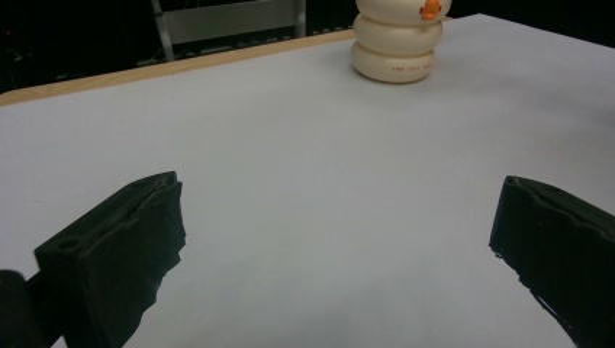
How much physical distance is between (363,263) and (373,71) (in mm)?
254

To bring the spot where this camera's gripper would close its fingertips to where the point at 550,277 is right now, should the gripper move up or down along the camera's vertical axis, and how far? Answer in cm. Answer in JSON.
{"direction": "down", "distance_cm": 1.7}

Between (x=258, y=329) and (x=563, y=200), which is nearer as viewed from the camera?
(x=563, y=200)

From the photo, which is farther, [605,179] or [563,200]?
[605,179]

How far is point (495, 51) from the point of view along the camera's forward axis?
463 mm

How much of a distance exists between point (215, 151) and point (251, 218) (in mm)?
85

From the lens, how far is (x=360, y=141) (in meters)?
0.283

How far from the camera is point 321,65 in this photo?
413 mm

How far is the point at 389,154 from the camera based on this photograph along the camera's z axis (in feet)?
0.880

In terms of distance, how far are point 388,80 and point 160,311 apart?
32.2cm

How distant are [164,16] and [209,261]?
64.56 inches

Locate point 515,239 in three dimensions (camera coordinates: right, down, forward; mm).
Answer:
(54, 17, 82)

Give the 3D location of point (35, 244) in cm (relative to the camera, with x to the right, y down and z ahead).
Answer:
(-16.8, 4.3, 19.3)

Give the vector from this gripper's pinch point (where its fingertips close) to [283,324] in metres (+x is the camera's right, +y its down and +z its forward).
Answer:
(-0.022, 0.069, 0.046)

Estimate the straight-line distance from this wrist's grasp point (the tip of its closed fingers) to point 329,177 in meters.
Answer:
0.132

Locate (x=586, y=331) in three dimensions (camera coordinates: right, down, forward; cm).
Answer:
(5.8, 3.3, 6.5)

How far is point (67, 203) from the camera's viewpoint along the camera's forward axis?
0.723ft

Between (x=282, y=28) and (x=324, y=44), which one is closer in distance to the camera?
(x=324, y=44)

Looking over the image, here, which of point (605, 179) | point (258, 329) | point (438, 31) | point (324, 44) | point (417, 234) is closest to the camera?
point (258, 329)

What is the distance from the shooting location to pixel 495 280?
180 mm

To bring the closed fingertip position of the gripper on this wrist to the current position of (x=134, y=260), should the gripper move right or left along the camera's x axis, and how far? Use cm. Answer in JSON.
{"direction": "left", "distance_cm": 4.6}

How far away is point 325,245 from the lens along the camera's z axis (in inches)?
7.76

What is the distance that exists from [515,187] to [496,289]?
0.125m

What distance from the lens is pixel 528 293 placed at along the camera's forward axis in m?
0.174

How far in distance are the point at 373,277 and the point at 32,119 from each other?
0.347 metres

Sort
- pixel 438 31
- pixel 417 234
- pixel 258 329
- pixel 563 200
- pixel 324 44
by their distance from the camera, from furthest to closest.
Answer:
pixel 324 44
pixel 438 31
pixel 417 234
pixel 258 329
pixel 563 200

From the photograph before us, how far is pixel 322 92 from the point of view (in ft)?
1.167
